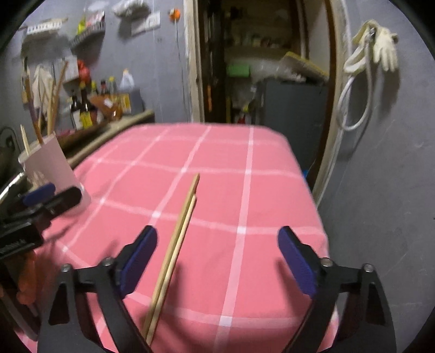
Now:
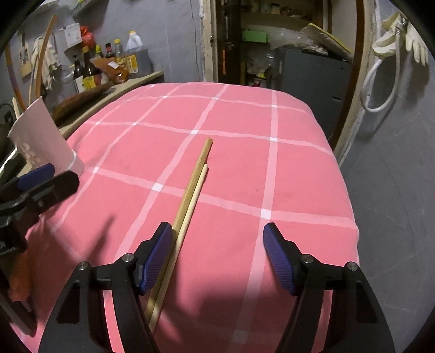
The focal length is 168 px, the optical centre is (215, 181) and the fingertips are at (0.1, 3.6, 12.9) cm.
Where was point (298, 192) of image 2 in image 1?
[268, 211]
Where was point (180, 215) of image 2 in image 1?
[175, 236]
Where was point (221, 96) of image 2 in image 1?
[205, 136]
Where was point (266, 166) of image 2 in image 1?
[241, 194]
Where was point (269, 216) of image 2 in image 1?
[244, 231]
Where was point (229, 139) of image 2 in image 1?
[213, 174]
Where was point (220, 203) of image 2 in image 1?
[205, 224]
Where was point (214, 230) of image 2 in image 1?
[201, 245]
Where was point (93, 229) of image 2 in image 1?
[102, 248]
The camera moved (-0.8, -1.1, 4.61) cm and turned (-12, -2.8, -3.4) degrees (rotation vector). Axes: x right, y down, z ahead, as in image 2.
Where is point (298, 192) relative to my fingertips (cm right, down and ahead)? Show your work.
Match in image 1: (268, 211)
Lens distortion: too large to triangulate
Depth by eye ~ 15.1 cm
Right of the camera ~ 8.1 cm
Down from the camera ~ 1.1 cm
From the fingertips = (right, down, depth) - fingertips = (8.1, 1.1, 15.1) - (0.1, 3.6, 12.9) = (8.0, -2.5, 2.2) cm
Between the fingers? no
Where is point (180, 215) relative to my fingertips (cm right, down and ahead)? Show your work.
Match in image 1: (175, 236)
Lens distortion: too large to triangulate
Depth by eye ~ 13.7 cm
Right of the camera ~ -3.0 cm
Down from the camera ~ 2.9 cm
From the fingertips = (right, down, depth) - fingertips = (-3.0, 2.9, 13.7) - (0.1, 3.6, 12.9) = (-3.1, -0.7, 0.8) cm
Between the fingers? maybe
